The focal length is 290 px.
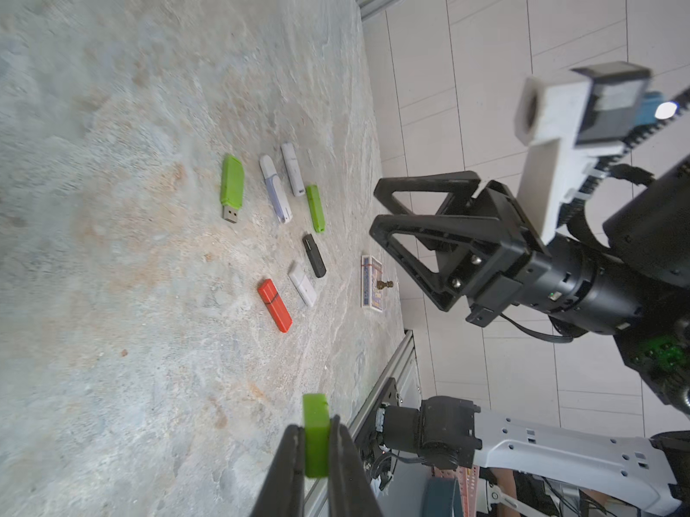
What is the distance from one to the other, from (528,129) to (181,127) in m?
0.228

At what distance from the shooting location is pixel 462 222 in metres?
0.192

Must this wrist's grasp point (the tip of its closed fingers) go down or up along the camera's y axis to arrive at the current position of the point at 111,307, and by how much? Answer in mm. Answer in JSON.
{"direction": "up", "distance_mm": 28}

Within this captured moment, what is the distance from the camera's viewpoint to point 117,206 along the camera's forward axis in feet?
0.529

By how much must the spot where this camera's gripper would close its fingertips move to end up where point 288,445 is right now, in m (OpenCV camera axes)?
(-0.007, -0.006, -0.015)

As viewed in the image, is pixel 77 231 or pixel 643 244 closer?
pixel 77 231

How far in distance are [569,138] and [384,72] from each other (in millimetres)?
618

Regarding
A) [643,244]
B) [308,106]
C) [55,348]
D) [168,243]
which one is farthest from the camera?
[308,106]

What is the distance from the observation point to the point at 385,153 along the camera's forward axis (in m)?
0.715

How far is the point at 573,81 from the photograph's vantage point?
0.159 m

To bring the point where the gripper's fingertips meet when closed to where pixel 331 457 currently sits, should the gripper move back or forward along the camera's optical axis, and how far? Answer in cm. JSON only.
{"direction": "back", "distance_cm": 1.8}

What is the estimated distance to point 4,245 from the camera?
116mm

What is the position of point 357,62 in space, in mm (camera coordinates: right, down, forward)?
(21, -367, 600)

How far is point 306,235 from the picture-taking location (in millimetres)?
345

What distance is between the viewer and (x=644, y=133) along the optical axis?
0.579 ft

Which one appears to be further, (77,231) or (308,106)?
(308,106)

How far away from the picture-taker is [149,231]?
0.177m

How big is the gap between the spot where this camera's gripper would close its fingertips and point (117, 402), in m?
0.134

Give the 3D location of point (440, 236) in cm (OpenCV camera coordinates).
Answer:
(6.2, -1.3, 20.0)

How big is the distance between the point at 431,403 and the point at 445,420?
3.0 centimetres

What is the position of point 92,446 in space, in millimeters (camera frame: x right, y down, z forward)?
(-132, 92, 136)

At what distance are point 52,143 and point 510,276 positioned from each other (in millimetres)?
267

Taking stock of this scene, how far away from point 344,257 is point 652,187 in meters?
0.308

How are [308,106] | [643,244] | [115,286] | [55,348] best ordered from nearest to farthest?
1. [55,348]
2. [115,286]
3. [643,244]
4. [308,106]

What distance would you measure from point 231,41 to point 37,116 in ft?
0.619

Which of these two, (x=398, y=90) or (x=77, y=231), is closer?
(x=77, y=231)

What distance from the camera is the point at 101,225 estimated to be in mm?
152
